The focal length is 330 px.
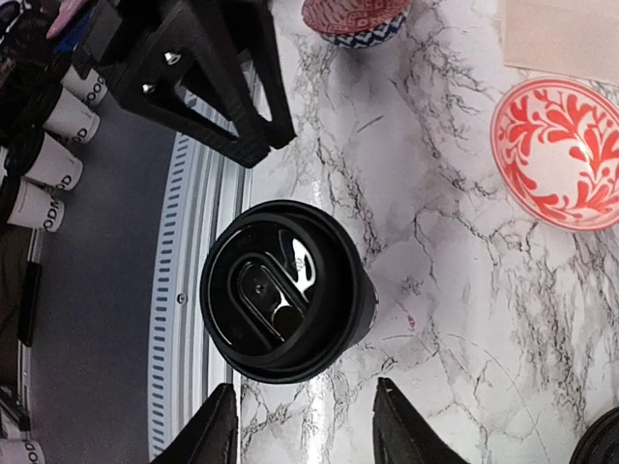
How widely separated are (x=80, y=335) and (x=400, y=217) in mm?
444

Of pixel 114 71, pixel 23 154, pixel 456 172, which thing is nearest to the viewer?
pixel 114 71

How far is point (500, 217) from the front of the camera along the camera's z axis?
0.223m

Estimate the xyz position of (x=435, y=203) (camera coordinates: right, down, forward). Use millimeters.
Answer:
(106, -21, 248)

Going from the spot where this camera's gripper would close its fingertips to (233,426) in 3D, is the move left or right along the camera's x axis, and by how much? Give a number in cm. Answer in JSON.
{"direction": "left", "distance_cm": 2.2}

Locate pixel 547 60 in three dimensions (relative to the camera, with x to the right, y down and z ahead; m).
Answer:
(0.237, -0.163, 0.231)

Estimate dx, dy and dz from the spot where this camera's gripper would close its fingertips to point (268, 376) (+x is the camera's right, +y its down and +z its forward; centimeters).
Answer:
(-1.6, 1.5, 4.8)

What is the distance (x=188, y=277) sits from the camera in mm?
329

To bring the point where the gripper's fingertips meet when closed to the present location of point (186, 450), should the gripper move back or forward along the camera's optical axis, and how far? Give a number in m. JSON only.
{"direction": "back", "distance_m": 0.035}

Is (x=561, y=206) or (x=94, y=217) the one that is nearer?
(x=561, y=206)

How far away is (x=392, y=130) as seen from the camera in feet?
0.920

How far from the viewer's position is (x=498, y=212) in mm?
225

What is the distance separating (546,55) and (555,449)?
342mm

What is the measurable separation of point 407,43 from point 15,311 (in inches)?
34.24

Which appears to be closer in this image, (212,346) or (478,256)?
(478,256)

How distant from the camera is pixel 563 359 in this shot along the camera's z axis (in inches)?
6.89

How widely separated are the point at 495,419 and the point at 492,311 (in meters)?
0.080

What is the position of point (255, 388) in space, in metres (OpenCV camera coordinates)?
(-0.039, 0.137, 0.264)

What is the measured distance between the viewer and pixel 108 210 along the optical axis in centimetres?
42.8

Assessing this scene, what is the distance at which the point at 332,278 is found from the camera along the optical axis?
13.6 centimetres

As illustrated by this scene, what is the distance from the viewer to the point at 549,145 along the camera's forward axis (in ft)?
0.668

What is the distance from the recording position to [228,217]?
32.9 centimetres

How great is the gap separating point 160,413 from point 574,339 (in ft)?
1.274

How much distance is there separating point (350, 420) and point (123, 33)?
0.920 feet

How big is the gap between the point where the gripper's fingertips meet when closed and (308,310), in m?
0.043

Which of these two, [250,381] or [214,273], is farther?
[250,381]

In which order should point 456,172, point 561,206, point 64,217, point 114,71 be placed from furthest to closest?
1. point 64,217
2. point 456,172
3. point 561,206
4. point 114,71
